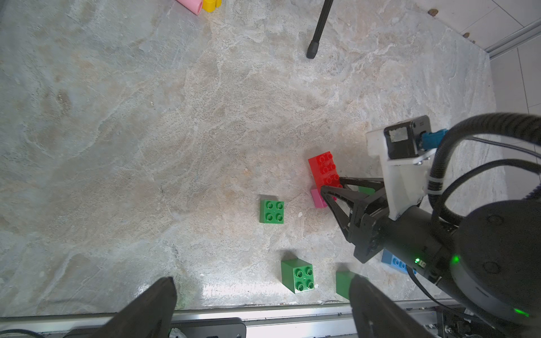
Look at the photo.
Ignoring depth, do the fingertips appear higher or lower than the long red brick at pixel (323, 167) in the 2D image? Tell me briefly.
The fingertips are lower in the 2D image.
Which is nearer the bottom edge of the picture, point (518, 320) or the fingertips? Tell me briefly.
Point (518, 320) is closer to the bottom edge than the fingertips.
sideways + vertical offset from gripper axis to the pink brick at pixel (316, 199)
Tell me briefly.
You'd move 9.0 cm right and 8.4 cm down.
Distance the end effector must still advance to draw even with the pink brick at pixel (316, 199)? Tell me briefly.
Estimated 20.2 cm.
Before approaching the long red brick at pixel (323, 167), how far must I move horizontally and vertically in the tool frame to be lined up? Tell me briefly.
Move 10.0 cm right and 3.6 cm down.
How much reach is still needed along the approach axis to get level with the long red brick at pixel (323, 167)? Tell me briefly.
I'd say 21.8 cm.
